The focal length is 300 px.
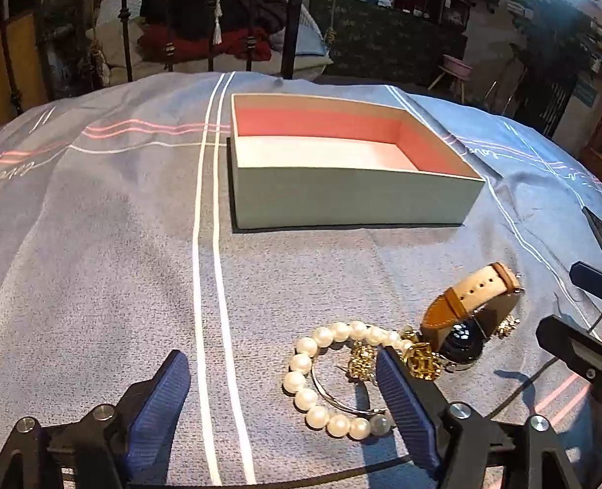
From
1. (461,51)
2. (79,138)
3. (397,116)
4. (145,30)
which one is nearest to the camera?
(79,138)

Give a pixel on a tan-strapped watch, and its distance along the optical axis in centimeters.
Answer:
(461,334), 15.0 centimeters

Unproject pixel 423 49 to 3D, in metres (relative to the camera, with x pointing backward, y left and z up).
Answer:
(-2.264, -1.179, 1.870)

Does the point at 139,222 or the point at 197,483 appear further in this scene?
the point at 139,222

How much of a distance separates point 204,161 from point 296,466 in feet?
0.793

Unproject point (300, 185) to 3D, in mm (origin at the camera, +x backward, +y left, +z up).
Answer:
(-184, 0, 36)

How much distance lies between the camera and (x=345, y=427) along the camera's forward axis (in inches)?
4.27

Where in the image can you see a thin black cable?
[235,488]

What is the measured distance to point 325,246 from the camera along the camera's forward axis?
7.73 inches

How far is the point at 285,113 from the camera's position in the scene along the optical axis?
0.290 meters

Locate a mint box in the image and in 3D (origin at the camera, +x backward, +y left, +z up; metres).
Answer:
[353,196], at (-0.199, -0.035, 0.033)

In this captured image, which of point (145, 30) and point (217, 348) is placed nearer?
point (217, 348)

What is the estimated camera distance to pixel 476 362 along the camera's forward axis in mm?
146

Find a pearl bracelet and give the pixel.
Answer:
[324, 383]

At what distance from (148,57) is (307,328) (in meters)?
1.440

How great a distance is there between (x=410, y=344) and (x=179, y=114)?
0.332 meters

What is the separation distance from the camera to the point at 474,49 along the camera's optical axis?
90.66 inches

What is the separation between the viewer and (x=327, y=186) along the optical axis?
0.189 m

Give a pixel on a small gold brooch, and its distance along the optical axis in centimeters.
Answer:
[508,326], 16.3 centimeters

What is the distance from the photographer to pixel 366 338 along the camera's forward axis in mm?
141

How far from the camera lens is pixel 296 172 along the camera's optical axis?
0.177m

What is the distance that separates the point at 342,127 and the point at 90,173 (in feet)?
0.848
